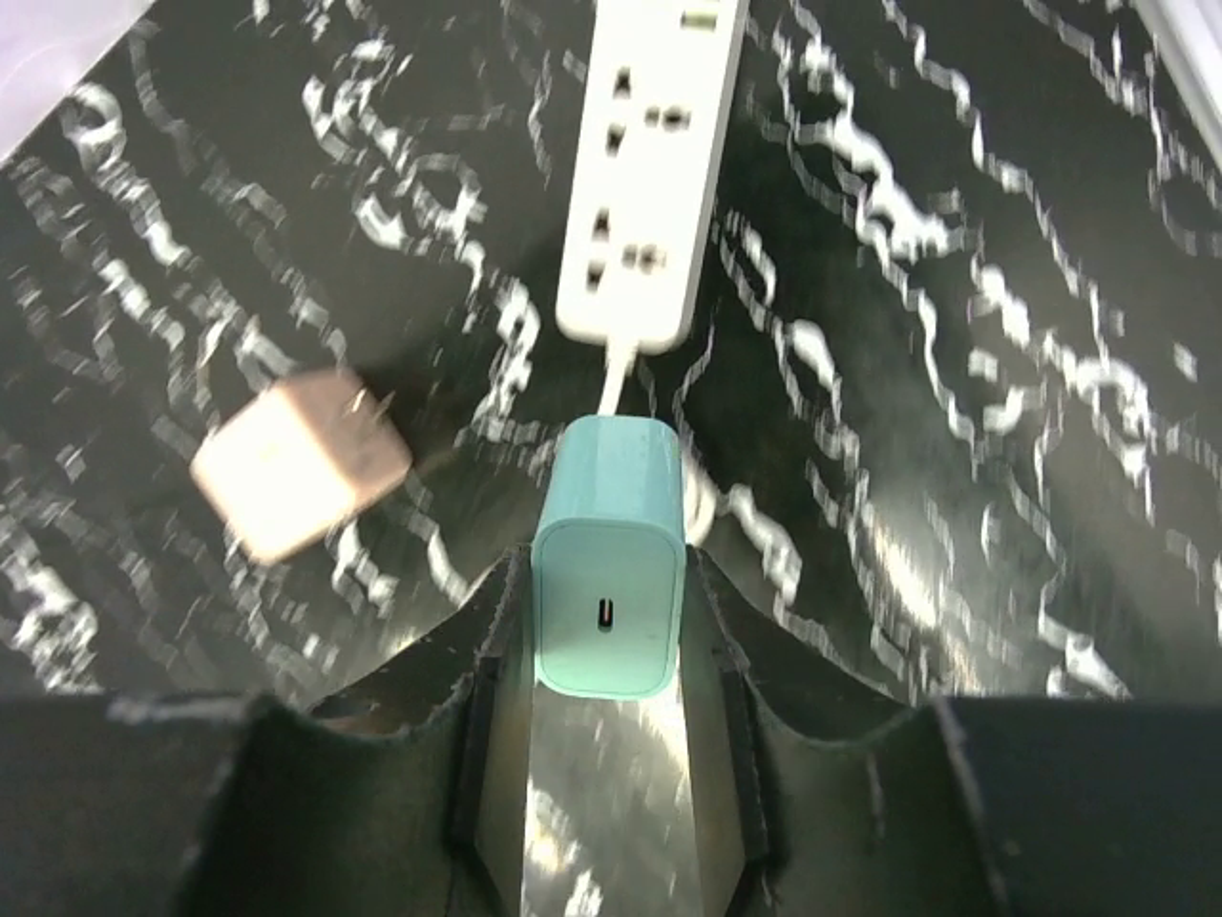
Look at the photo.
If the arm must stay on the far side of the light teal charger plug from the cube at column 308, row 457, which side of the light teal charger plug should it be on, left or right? right
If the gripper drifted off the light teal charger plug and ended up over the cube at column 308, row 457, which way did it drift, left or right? left
